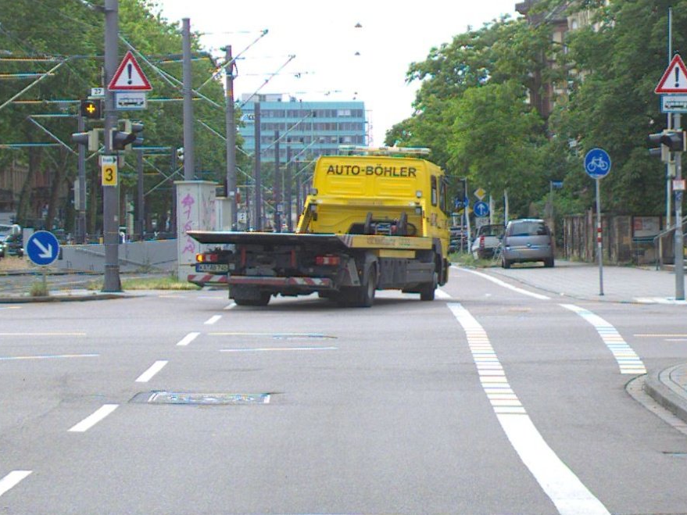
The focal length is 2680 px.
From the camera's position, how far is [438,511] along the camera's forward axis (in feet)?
45.4

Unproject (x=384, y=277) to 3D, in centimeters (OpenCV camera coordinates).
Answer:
(68, 32, 4423)

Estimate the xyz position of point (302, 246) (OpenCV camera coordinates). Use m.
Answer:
(-0.65, -0.17, 41.77)

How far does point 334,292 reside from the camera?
138 feet

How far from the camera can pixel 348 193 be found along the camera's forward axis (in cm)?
4881

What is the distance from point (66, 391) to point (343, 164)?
26.4 m

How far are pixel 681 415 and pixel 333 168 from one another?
2771 centimetres

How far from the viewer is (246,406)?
21.8 metres

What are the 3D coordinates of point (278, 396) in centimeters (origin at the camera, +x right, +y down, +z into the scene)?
(-55, 118, 2279)

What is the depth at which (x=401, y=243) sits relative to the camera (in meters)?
44.7

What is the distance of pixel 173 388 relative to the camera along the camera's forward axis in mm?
23464

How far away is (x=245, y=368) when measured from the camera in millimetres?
26569

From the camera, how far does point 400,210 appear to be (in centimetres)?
4879

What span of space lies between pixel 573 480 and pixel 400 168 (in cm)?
3309

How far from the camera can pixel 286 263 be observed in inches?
1651
